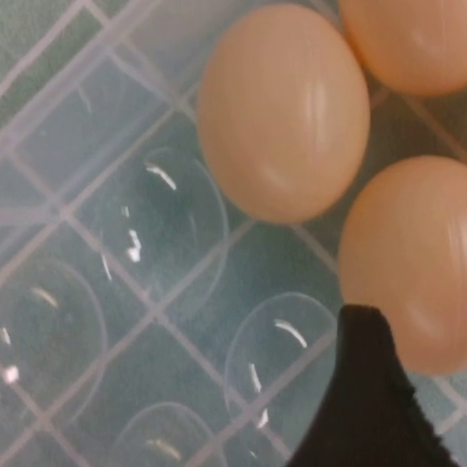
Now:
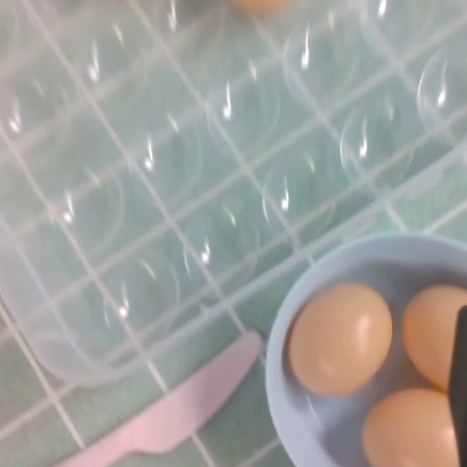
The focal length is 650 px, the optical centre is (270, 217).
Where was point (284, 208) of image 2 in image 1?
out of view
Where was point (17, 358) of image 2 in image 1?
out of view
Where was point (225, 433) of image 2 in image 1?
out of view
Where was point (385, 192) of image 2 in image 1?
out of view
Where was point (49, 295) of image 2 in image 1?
out of view
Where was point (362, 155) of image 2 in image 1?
out of view
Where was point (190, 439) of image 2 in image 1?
out of view
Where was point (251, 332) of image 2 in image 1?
out of view
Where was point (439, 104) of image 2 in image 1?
out of view
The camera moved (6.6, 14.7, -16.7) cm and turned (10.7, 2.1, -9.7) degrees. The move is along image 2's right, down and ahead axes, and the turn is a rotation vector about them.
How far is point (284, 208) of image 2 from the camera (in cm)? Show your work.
Same point in image 1: out of view, so can't triangulate
Depth ≈ 33.3 cm
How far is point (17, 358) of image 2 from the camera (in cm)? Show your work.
Same point in image 1: out of view, so can't triangulate
Depth ≈ 32.9 cm
